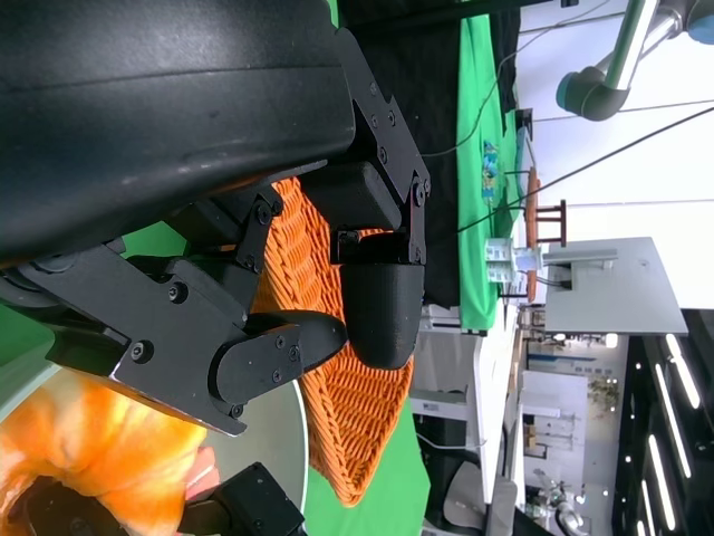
The distance between the lens and the point at (687, 158) is 167 centimetres.
The camera depth at the point at (683, 490) is 484 centimetres.
The camera sees the point at (592, 218) at a depth of 197 centimetres.
For the point at (504, 377) versus the point at (610, 390), closer to the camera is the point at (504, 377).
From the lens, the point at (478, 398) is about 117 centimetres away.
Along the camera's viewing axis, the point at (682, 80) is 152 centimetres out.
Taking depth into account, the point at (687, 158) and the point at (592, 218) are 42 centimetres apart.
